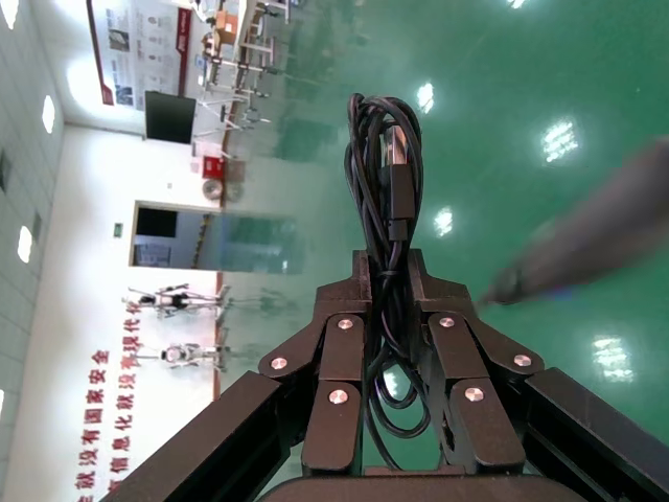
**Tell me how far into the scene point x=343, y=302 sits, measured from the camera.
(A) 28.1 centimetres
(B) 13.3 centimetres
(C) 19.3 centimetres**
B

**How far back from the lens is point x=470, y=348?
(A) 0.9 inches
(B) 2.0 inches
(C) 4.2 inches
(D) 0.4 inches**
C

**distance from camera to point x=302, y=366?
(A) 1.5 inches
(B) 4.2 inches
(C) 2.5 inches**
B

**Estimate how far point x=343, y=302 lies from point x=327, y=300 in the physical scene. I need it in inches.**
0.2 inches

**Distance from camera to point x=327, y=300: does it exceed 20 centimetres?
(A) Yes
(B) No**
B

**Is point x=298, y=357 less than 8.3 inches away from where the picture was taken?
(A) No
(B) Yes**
B

